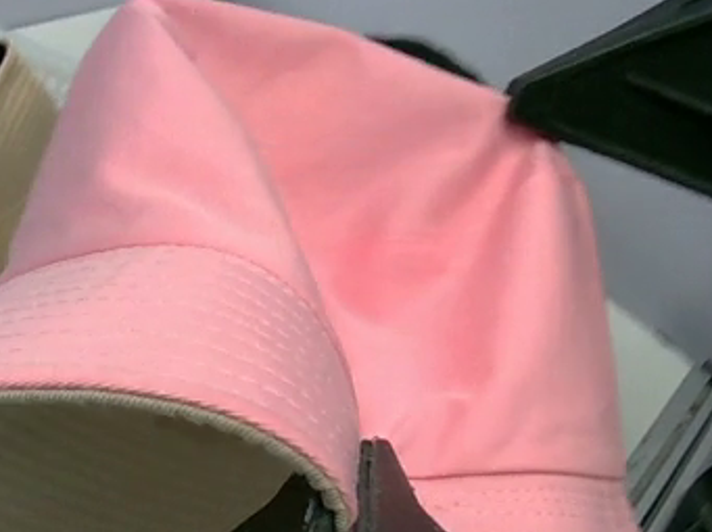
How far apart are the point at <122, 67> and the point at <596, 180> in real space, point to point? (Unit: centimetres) about 71.4 centimetres
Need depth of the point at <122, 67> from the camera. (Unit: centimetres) about 20.9 centimetres
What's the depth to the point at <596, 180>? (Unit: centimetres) about 85.3 centimetres
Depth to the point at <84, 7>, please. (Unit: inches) about 34.7 inches
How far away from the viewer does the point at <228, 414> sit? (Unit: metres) about 0.107 metres
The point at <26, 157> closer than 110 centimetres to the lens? yes
